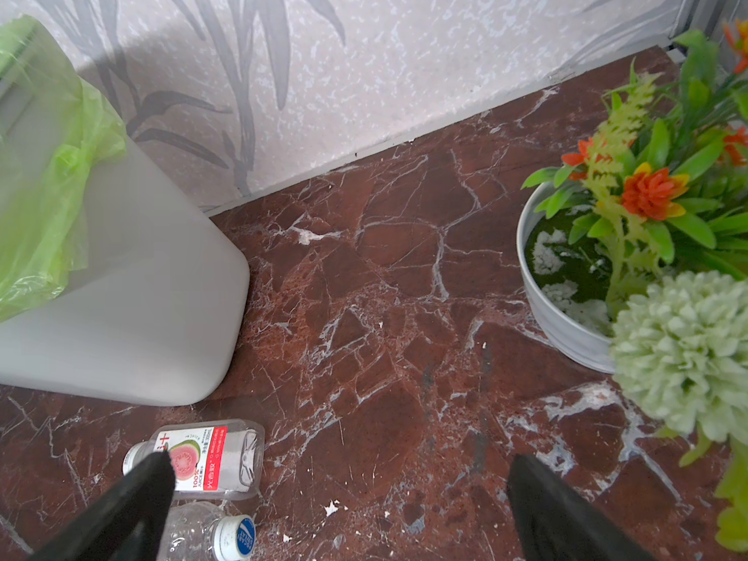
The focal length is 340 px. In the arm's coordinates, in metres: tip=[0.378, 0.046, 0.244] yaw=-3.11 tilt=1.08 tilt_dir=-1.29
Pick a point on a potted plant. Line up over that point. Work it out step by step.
Potted plant: at (674, 250)
Where the gripper would land: (455, 489)
Offset right in the image ≈ 0.138 m
Offset up in the image ≈ 0.086 m
Image right, in the arm's axes = (cos(yaw), sin(yaw)) = (cos(-3.11), sin(-3.11)) = (-1.000, -0.032)
Image up, in the arm's axes = (-sin(yaw), cos(yaw)) = (0.032, -1.000)
Move = offset right * image right + offset up * image up = 0.138 * (-1.000, -0.032) + 0.086 * (0.032, -1.000) = (-0.135, -0.090) m
Goal = tip + move = (0.378, 0.046) + (-0.135, -0.090) = (0.243, -0.044) m
Length of the move = sqrt((-0.135)^2 + (-0.090)^2) = 0.162 m
Lined up to begin with (within 0.02 m)? 0.162 >= 0.02, so no
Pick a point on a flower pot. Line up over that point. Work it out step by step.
Flower pot: at (573, 339)
Where the gripper would land: (455, 489)
Offset right in the image ≈ 0.095 m
Offset up in the image ≈ 0.069 m
Image right, in the arm's axes = (cos(yaw), sin(yaw)) = (cos(-3.11), sin(-3.11)) = (-1.000, -0.032)
Image up, in the arm's axes = (-sin(yaw), cos(yaw)) = (0.032, -1.000)
Move = offset right * image right + offset up * image up = 0.095 * (-1.000, -0.032) + 0.069 * (0.032, -1.000) = (-0.093, -0.072) m
Goal = tip + move = (0.378, 0.046) + (-0.093, -0.072) = (0.285, -0.026) m
Length of the move = sqrt((-0.093)^2 + (-0.072)^2) = 0.118 m
Lined up to begin with (within 0.02 m)? 0.118 >= 0.02, so no
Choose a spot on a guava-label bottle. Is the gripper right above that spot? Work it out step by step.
Guava-label bottle: at (214, 451)
Where the gripper would land: (455, 489)
Offset right in the image ≈ -0.209 m
Offset up in the image ≈ 0.034 m
Image right, in the arm's axes = (cos(yaw), sin(yaw)) = (cos(-3.11), sin(-3.11)) = (-1.000, -0.032)
Image up, in the arm's axes = (-sin(yaw), cos(yaw)) = (0.032, -1.000)
Move = offset right * image right + offset up * image up = -0.209 * (-1.000, -0.032) + 0.034 * (0.032, -1.000) = (0.210, -0.027) m
Goal = tip + move = (0.378, 0.046) + (0.210, -0.027) = (0.588, 0.019) m
Length of the move = sqrt(0.210^2 + (-0.027)^2) = 0.212 m
Lined up (within 0.02 m)? 0.212 >= 0.02, so no
